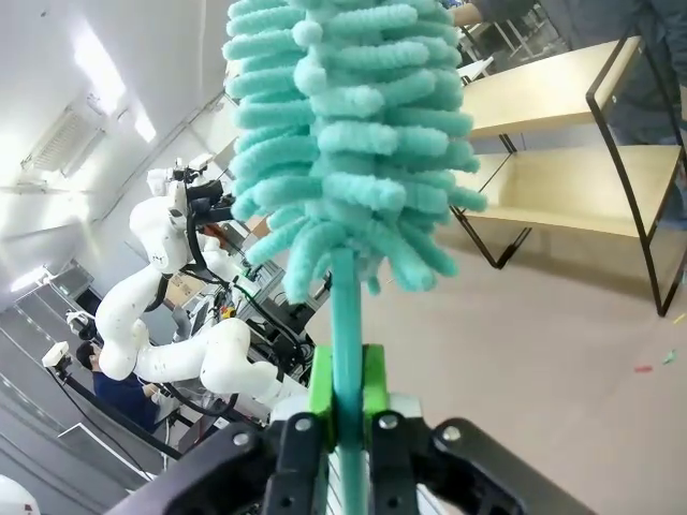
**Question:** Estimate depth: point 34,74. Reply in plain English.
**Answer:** 1.49 meters, roughly.

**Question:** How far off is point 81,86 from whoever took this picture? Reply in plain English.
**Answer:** Point 81,86 sits about 2.06 meters away.

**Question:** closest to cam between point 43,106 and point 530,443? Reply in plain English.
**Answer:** That would be point 530,443.

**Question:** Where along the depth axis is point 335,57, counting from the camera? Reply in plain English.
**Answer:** I'd say 0.09 meters.

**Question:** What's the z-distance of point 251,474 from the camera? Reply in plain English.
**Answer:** That's 0.09 meters.

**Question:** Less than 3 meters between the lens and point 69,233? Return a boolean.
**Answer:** False

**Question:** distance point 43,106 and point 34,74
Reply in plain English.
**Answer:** My estimate is 0.38 meters.

